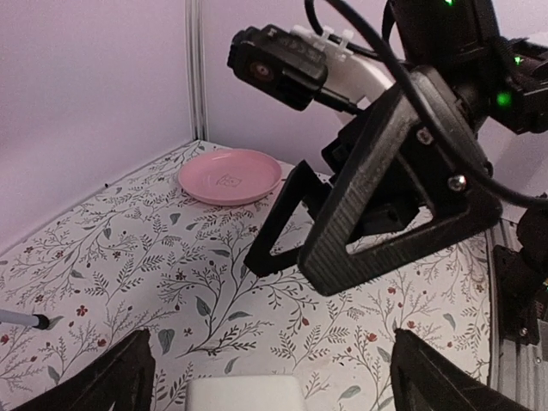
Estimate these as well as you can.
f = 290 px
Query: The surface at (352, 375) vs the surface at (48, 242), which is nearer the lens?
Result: surface at (352, 375)
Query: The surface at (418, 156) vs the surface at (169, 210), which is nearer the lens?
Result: surface at (418, 156)
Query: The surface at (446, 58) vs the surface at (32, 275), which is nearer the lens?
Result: surface at (446, 58)
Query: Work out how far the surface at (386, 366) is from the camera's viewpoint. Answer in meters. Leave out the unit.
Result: 0.268
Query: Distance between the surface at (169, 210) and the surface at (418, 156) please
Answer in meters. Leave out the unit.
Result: 0.452
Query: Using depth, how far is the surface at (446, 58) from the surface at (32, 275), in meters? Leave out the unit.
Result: 0.546
